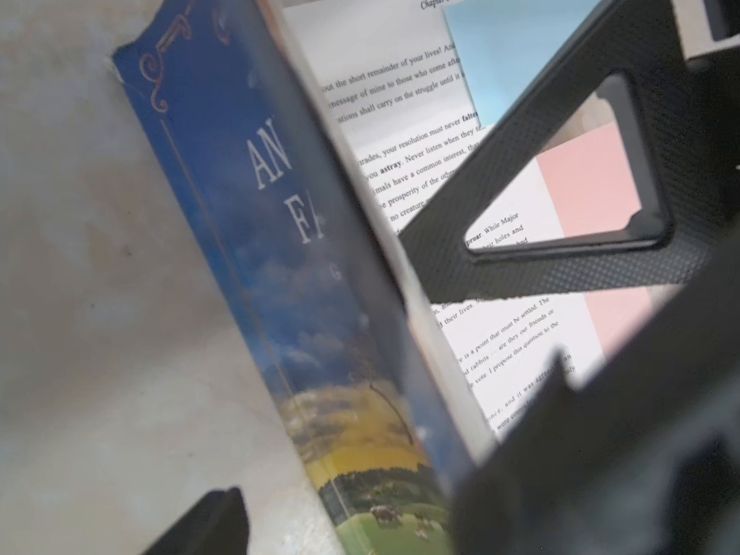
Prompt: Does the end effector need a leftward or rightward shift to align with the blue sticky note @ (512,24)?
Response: Right

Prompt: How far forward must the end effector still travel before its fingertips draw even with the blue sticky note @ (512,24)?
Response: 18 centimetres

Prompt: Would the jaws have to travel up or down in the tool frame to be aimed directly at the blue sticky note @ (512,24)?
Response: Up

